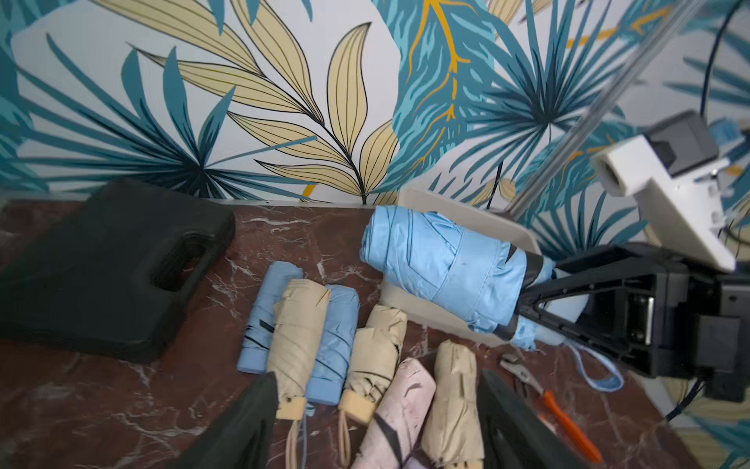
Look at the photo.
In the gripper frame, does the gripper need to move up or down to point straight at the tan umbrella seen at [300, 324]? down
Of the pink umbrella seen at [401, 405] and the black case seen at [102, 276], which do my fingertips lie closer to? pink umbrella
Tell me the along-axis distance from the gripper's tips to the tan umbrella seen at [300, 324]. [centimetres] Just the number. 20.4
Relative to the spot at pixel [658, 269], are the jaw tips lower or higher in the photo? lower
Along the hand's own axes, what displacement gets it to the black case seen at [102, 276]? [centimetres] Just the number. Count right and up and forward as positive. [-33.6, -10.2, 20.5]
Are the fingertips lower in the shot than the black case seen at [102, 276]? yes
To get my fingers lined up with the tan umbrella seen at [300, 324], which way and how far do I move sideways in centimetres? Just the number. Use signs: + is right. -10.1
